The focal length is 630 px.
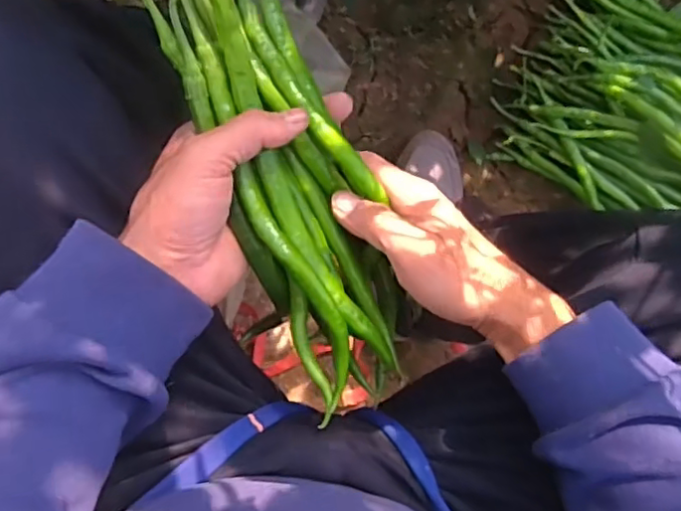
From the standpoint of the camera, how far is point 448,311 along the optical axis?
36.5 centimetres

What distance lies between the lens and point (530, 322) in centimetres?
35.9

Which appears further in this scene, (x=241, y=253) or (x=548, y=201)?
(x=548, y=201)

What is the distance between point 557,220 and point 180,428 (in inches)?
31.88

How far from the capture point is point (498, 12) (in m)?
0.820

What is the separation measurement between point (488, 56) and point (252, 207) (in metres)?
0.578

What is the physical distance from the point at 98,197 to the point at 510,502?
1.037ft

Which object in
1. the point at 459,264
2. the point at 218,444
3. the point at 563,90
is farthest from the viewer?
the point at 563,90

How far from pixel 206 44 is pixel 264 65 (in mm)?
35

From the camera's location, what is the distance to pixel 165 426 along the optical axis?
37.8 cm

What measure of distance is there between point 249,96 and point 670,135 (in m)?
0.604

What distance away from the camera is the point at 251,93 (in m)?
0.346

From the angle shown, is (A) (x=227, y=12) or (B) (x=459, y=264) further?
(B) (x=459, y=264)

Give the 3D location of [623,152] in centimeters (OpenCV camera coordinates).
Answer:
(35.4, -13.0, 78.4)

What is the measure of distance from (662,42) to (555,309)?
0.652 metres

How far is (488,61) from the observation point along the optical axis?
82.2 cm

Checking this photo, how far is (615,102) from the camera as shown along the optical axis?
0.764m

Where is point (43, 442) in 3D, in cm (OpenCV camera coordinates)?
(-13.5, 8.4, 28.7)

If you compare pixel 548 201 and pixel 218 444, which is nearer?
pixel 218 444

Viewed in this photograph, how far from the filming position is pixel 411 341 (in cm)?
78.2

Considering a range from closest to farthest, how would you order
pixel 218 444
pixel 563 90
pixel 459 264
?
1. pixel 459 264
2. pixel 218 444
3. pixel 563 90

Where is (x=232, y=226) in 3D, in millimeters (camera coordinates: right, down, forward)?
(-64, -18, 366)

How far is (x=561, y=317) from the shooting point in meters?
0.362
